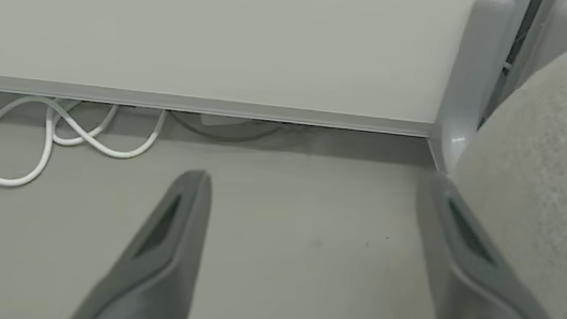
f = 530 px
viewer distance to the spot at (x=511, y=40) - 52.9 cm
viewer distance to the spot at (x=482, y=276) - 7.7 cm
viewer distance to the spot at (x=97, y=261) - 51.6 cm
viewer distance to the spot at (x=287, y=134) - 68.7 cm
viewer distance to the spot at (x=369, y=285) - 51.7 cm
